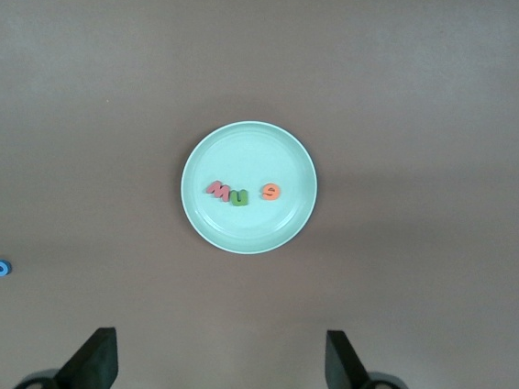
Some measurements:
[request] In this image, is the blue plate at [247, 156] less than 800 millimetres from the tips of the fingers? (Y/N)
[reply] Y.
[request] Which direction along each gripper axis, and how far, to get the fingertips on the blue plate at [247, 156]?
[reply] Right 13 millimetres, then up 94 millimetres, then forward 371 millimetres.
